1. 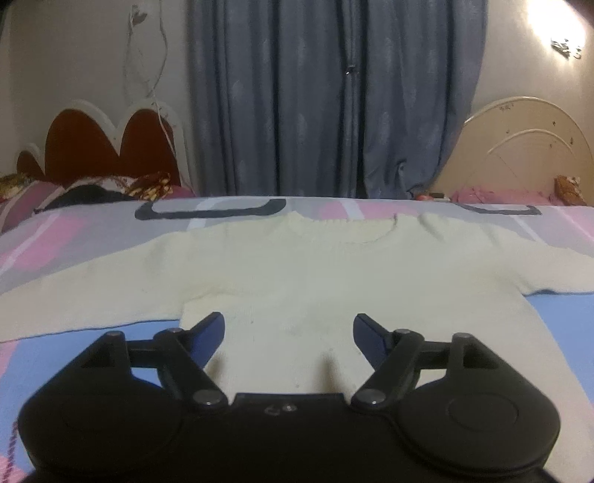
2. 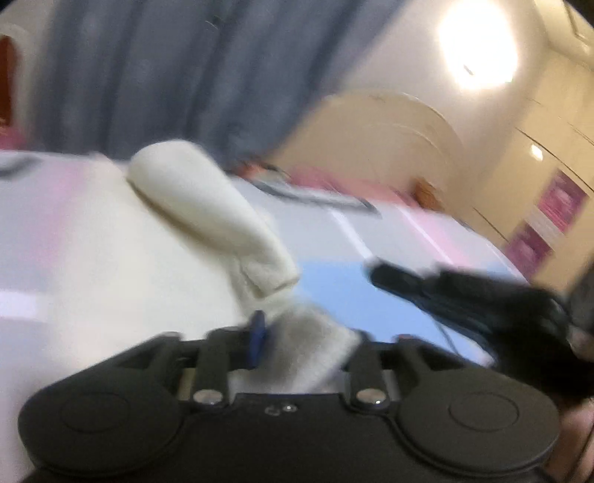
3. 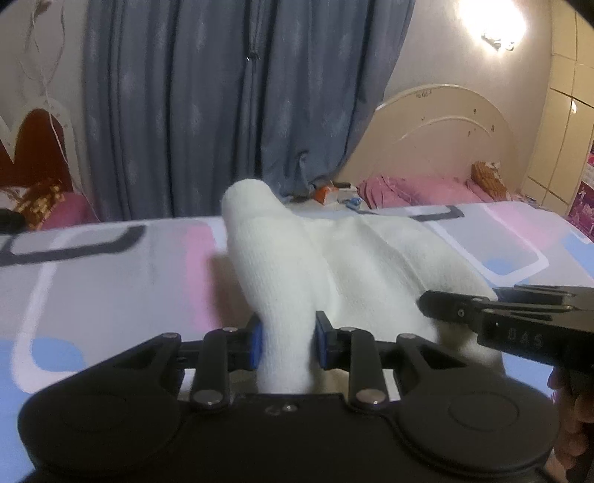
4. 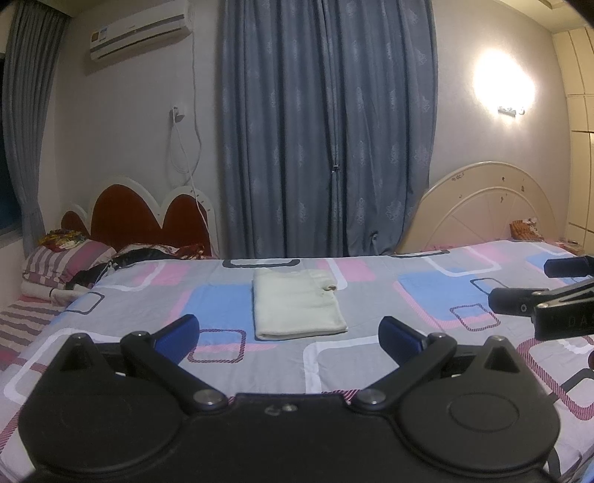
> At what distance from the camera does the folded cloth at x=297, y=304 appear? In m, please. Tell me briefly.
Around 0.590 m.
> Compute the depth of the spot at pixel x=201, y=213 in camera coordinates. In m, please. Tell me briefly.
I'd say 1.652 m.
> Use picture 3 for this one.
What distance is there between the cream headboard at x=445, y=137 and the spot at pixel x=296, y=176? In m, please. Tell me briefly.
Looks like 0.964 m.
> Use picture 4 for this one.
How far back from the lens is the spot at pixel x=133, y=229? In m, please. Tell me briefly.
Around 1.639 m.
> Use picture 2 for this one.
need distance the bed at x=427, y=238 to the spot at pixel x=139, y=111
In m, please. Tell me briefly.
Roughly 1.081 m.
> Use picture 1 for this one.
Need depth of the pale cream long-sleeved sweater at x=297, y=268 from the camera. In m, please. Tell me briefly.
I'd estimate 0.281 m.
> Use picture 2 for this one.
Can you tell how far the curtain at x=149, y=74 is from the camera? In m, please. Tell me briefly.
I'd say 0.792 m.
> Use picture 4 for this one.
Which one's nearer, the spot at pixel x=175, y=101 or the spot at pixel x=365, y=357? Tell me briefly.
The spot at pixel x=365, y=357, I think.
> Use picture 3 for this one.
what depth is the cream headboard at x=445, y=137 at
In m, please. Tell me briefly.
Looks like 1.330 m.
